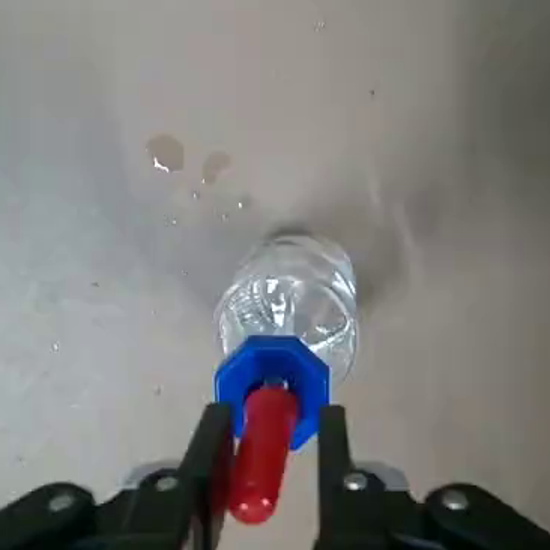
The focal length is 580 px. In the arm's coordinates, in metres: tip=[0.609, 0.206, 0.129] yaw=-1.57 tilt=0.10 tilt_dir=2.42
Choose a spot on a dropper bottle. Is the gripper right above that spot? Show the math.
Dropper bottle: pixel (284, 302)
Spot straight below the gripper: (278, 433)
Gap right in the image: about -0.004 m
Gap up in the image: about 0.019 m
Image right, in the arm's axes = (cos(yaw), sin(yaw)) = (cos(-1.57), sin(-1.57)) = (0.001, -1.000)
Image up, in the arm's axes = (-sin(yaw), cos(yaw)) = (1.000, 0.001)
Move = gap right * image right + gap up * image up = -0.004 * (0.001, -1.000) + 0.019 * (1.000, 0.001) = (0.019, 0.004) m
Goal = tip + move = (0.609, 0.206) + (0.019, 0.004) = (0.628, 0.210) m
Distance to move = sqrt(0.019^2 + 0.004^2) = 0.019 m
Lined up (within 0.02 m)? 0.019 < 0.02, so yes
